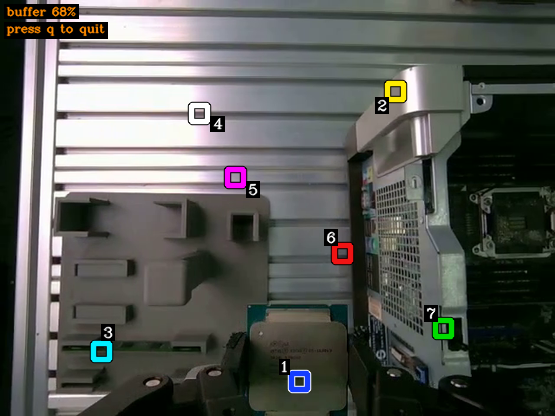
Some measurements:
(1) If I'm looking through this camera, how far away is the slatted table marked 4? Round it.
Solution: I'd estimate 38 centimetres.
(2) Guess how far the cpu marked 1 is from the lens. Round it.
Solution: It's roughly 15 centimetres from the lens.
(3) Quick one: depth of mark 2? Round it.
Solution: About 23 centimetres from the camera.
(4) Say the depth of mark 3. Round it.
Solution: Close to 34 centimetres.
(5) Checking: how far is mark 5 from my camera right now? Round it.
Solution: Roughly 38 centimetres from the viewpoint.
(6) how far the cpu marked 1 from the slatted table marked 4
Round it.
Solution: Just about 31 centimetres.
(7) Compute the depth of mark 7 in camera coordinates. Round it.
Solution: I'd say 21 centimetres.
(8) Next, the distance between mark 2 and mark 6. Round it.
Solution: Around 19 centimetres, point to point.
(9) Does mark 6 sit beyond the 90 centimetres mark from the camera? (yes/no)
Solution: no
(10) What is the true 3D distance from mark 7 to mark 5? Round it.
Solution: Straight line: 25 centimetres.
